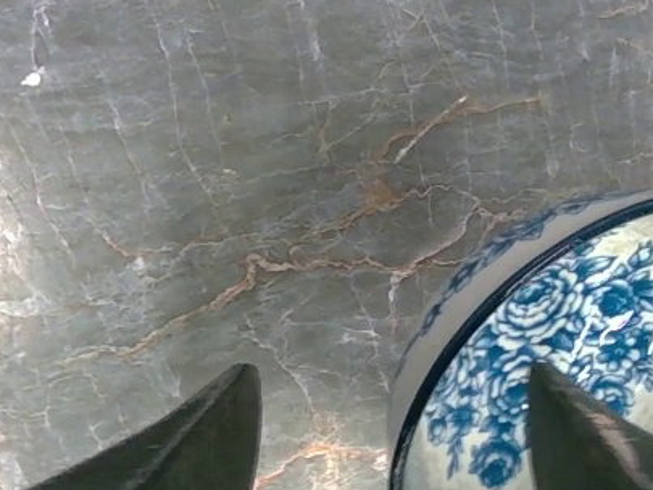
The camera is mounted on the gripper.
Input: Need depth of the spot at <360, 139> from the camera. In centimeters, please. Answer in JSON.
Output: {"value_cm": 22.8}
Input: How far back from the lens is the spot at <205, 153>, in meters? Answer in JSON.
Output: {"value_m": 0.218}
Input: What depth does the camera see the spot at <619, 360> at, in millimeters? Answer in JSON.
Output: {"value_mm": 191}
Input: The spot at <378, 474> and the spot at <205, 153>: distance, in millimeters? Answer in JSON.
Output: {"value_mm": 123}
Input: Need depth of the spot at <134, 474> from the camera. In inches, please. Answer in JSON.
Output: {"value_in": 3.5}
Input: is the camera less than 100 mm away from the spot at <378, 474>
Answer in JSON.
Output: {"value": false}
